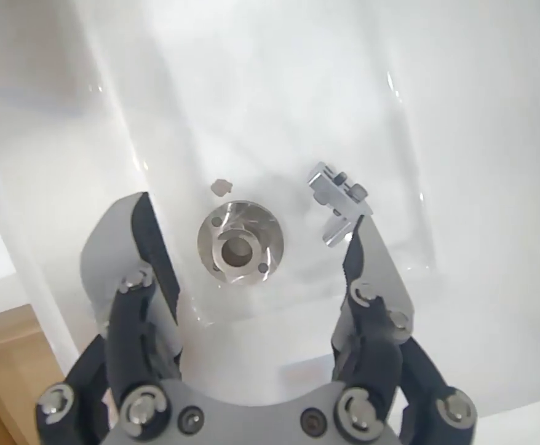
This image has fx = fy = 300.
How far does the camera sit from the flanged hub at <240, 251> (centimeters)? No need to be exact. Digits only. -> 19
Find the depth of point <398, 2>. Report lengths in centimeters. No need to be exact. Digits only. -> 17
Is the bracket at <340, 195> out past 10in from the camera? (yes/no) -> no
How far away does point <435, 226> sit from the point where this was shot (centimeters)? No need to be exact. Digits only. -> 20
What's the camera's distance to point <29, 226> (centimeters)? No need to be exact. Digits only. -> 11
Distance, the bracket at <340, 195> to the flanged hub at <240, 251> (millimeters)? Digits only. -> 70
